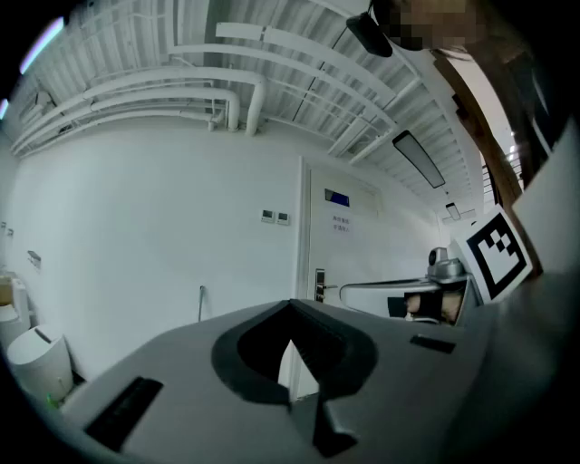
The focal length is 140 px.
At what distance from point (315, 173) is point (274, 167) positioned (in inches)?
16.47

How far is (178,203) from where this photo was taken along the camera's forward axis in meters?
0.770

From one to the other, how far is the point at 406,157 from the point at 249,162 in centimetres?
164.6

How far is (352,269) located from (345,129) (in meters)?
1.475

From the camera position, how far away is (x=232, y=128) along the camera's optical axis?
99.4 centimetres

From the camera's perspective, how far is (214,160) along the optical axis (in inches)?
36.39

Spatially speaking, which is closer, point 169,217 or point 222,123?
point 169,217

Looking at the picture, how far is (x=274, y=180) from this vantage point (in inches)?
42.35

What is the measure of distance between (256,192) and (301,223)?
0.419m

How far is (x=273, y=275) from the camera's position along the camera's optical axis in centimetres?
90.5

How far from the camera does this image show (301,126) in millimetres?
1161

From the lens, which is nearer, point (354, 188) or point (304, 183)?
point (304, 183)

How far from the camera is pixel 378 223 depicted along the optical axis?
1465 mm

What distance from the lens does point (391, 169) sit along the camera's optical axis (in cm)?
181.6

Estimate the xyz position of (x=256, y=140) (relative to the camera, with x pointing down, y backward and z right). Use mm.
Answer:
(-847, -1112, -308)

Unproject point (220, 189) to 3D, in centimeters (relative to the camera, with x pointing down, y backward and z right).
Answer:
(-29.8, -89.9, -49.9)
